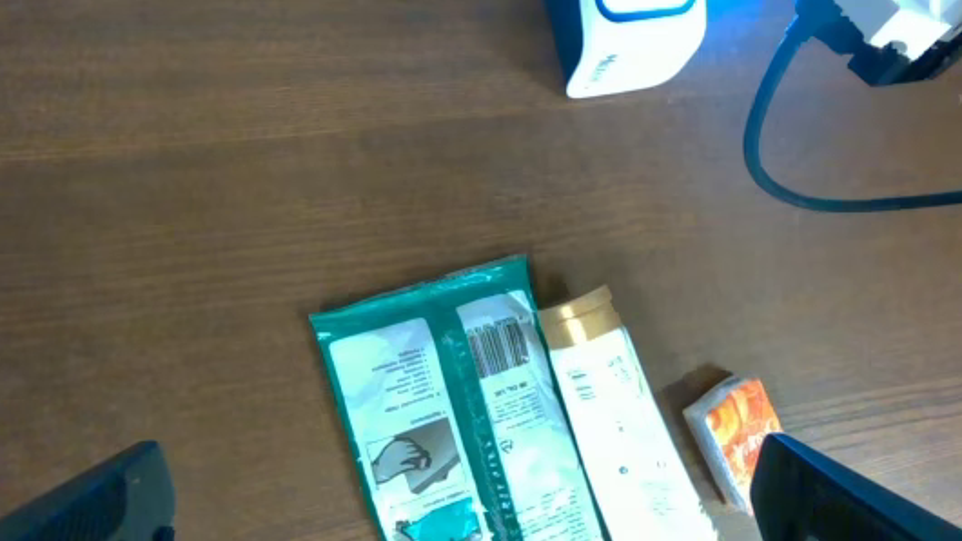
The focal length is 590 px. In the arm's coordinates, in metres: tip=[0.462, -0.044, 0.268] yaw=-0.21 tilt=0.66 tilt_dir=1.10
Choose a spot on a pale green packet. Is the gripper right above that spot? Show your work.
Pale green packet: at (483, 509)
Going straight down, the gripper lands at: (376, 397)
Offset right in the image ≈ 0.066 m
Offset up in the image ≈ -0.064 m
Image right, in the arm's axes = (cos(yaw), sin(yaw)) = (cos(-0.21), sin(-0.21)) = (0.978, -0.208)
Image up, in the arm's axes = (-sin(yaw), cos(yaw)) = (0.208, 0.978)
Move = offset right * image right + offset up * image up = 0.066 * (0.978, -0.208) + (-0.064) * (0.208, 0.978) = (0.051, -0.076) m
New position = tip + move = (0.462, -0.044) + (0.051, -0.076) = (0.513, -0.120) m
Distance to move = sqrt(0.051^2 + (-0.076)^2) = 0.092 m
Lined up (within 0.02 m)? 0.092 >= 0.02, so no
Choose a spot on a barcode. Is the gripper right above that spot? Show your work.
Barcode: at (498, 345)
Going straight down, the gripper lands at: (376, 397)
Offset right in the image ≈ 0.075 m
Offset up in the image ≈ 0.032 m
Image right, in the arm's axes = (cos(yaw), sin(yaw)) = (cos(-0.21), sin(-0.21)) = (0.978, -0.208)
Image up, in the arm's axes = (-sin(yaw), cos(yaw)) = (0.208, 0.978)
Move = offset right * image right + offset up * image up = 0.075 * (0.978, -0.208) + 0.032 * (0.208, 0.978) = (0.080, 0.016) m
New position = tip + move = (0.462, -0.044) + (0.080, 0.016) = (0.542, -0.028) m
Distance to move = sqrt(0.080^2 + 0.016^2) = 0.082 m
Lined up (within 0.02 m)? 0.082 >= 0.02, so no
